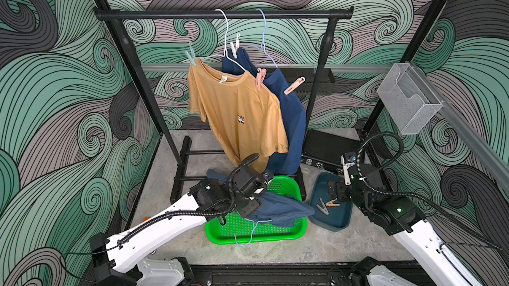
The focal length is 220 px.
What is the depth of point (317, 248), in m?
0.831
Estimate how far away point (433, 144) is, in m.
0.823
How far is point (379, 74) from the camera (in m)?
1.016
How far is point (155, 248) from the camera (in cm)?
43.3
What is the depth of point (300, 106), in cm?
59.5
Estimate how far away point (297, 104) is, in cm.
60.0
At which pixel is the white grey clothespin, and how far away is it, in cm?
(323, 207), 91.9 cm
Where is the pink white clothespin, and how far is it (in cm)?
(295, 84), 58.3 cm
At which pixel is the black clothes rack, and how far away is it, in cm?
(179, 178), 98.8 cm
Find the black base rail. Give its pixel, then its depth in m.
(237, 281), 0.762 m
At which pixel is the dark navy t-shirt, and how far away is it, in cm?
(275, 80), 64.0 cm
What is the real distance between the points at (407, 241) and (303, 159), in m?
0.631
